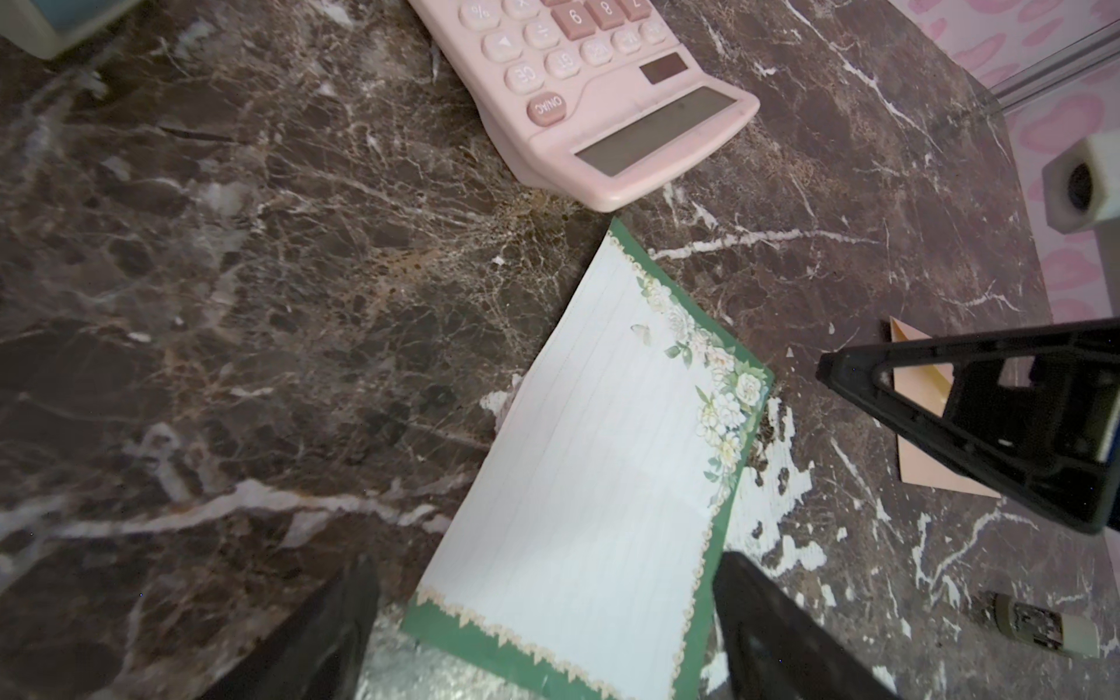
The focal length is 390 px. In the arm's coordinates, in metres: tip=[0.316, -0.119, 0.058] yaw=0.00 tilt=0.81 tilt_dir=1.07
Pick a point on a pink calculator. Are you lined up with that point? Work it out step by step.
Pink calculator: at (604, 112)
Spot straight below the gripper: (476, 533)
Gap right in the picture: about 0.038 m
Gap up in the picture: about 0.153 m
Picture right, in the arm's axes = (cos(yaw), sin(yaw)) = (cos(0.00), sin(0.00)) = (1.000, 0.000)
Picture up, in the arm's axes = (-sin(yaw), cos(yaw)) = (0.000, 1.000)
Move = gap right * picture right + gap up * picture up = 0.038 * (1.000, 0.000) + 0.153 * (0.000, 1.000) = (0.038, 0.153) m
New position = tip + move = (0.316, -0.119) + (0.038, 0.153) = (0.354, 0.034) m
Distance to move = sqrt(0.038^2 + 0.153^2) = 0.158 m
Lined up (within 0.02 m)? 0.158 >= 0.02, so no
